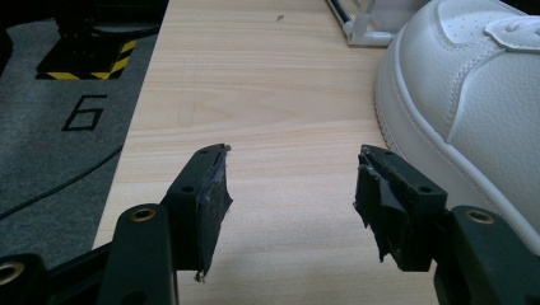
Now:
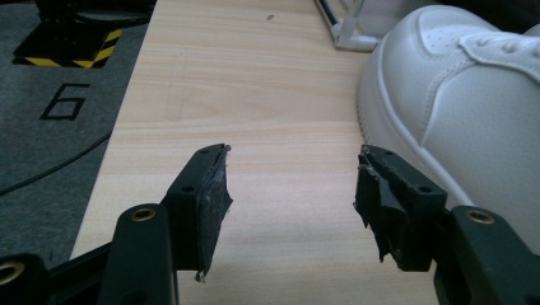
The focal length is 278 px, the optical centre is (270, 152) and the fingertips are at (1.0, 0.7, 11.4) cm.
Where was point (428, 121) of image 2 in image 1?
[454, 116]
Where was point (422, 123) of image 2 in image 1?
[447, 119]
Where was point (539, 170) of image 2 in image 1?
out of view
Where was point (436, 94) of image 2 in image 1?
[462, 86]
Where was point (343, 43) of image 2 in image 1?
[356, 41]
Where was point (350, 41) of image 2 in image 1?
[364, 37]
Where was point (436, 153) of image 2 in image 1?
[465, 149]
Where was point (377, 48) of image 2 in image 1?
[393, 43]
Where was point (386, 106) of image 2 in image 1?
[406, 101]
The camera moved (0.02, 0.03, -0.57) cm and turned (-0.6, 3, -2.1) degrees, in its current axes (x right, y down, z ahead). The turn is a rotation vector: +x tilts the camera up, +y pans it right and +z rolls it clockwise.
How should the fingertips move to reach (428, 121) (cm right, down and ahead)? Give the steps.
In image 1: (454, 116)
Lens distortion: small
Without the rotation = (454, 116) rotated by (0.6, -3, 2.1) degrees = (435, 121)
Parallax in x = 435 − 428 = 7 px, too small to triangulate
Depth ≈ 13.4 cm
Right of the camera = (x − centre x) × depth / focal length = (428 − 270) × 13.4 / 278 = 7.6 cm
Down from the camera = (y − centre y) × depth / focal length = (121 − 152) × 13.4 / 278 = -1.5 cm
Offset = (right, down, depth) − fingertips = (7.6, -1.5, 13.4) − (1.0, 0.7, 11.4) = (6.6, -2.2, 2.0) cm
Between the fingers? no
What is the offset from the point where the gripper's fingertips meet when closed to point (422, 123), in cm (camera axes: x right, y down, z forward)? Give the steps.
In image 1: (447, 119)
Lens distortion: small
Without the rotation = (447, 119) rotated by (0.6, -3, 2.1) degrees = (428, 123)
Parallax in x = 428 − 422 = 6 px, too small to triangulate
Depth ≈ 13.7 cm
Right of the camera = (x − centre x) × depth / focal length = (422 − 270) × 13.7 / 278 = 7.5 cm
Down from the camera = (y − centre y) × depth / focal length = (123 − 152) × 13.7 / 278 = -1.4 cm
Offset = (right, down, depth) − fingertips = (7.5, -1.4, 13.7) − (1.0, 0.7, 11.4) = (6.5, -2.1, 2.3) cm
Between the fingers? no
